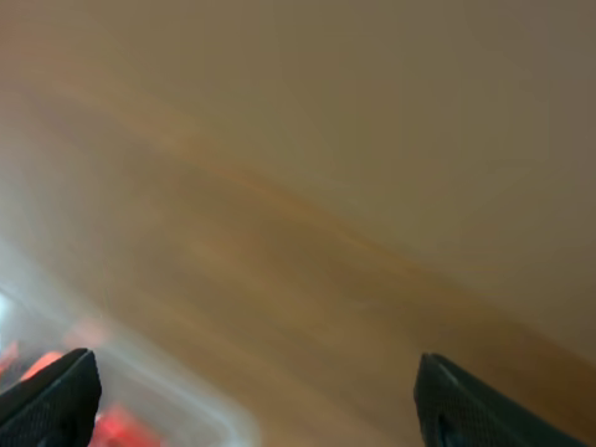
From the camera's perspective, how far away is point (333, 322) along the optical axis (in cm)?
48.6

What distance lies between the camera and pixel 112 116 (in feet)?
1.77

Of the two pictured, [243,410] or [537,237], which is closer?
[243,410]

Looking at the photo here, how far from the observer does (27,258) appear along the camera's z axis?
38.7 centimetres

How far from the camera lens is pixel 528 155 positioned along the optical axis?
438 mm

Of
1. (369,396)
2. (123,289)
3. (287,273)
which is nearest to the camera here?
(123,289)

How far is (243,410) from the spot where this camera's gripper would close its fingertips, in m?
0.33

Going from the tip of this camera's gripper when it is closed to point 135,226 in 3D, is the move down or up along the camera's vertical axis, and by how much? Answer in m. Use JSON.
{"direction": "up", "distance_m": 0.031}

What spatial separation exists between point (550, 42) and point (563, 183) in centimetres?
15.1

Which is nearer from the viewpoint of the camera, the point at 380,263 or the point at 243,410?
the point at 243,410

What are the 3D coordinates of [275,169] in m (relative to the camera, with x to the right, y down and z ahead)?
(-0.034, -0.076, 0.567)

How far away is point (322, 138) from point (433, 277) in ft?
0.85

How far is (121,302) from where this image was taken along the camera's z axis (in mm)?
400

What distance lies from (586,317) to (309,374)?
0.38m

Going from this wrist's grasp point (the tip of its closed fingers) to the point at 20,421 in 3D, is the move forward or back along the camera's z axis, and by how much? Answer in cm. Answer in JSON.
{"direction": "back", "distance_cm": 3.4}

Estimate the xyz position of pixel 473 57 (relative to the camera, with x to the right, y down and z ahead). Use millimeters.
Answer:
(162, -154, 391)

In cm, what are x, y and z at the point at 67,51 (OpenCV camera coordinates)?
(-33.4, -25.0, 54.8)

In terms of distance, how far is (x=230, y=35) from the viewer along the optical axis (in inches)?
17.87

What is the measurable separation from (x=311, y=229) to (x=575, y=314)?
36.0cm

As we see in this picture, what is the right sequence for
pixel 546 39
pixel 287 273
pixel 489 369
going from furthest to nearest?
pixel 489 369, pixel 287 273, pixel 546 39

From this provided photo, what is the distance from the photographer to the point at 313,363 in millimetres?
446

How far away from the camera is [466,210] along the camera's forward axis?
50.9 cm

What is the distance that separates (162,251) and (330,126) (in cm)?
25.0

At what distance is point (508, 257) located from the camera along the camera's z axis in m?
0.54

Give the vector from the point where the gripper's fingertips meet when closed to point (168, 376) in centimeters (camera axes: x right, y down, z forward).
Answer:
(-11.6, 11.4, 28.4)

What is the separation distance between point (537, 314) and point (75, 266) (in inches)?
23.30

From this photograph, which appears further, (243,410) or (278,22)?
(278,22)
